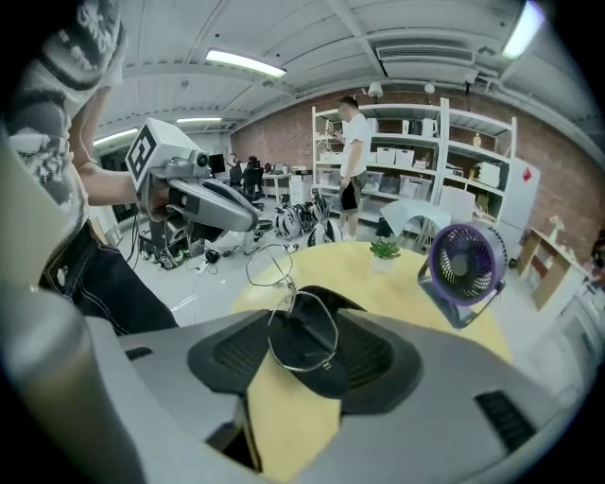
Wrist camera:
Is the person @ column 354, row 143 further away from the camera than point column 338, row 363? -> Yes.
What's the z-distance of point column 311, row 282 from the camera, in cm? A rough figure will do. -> 32 centimetres.
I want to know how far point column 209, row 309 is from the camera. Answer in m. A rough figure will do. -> 1.00 metres.
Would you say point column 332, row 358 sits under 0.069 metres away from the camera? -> No.
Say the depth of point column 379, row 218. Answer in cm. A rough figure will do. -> 194 centimetres.
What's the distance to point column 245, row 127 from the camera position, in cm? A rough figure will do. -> 393 centimetres.
